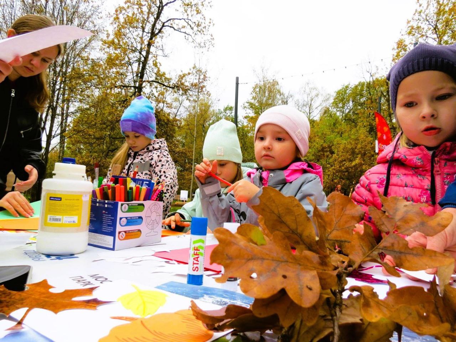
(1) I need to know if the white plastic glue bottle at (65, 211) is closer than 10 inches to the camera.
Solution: no
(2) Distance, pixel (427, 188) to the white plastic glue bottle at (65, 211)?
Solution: about 35.5 inches
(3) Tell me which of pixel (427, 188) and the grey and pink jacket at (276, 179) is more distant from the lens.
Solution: the grey and pink jacket at (276, 179)
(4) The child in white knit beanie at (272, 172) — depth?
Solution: about 46.4 inches
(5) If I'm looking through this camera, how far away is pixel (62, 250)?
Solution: about 28.5 inches
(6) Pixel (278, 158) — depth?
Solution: about 45.4 inches
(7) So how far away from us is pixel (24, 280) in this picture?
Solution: about 21.3 inches
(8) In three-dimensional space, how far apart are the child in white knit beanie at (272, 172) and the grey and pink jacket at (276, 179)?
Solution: about 1.5 inches
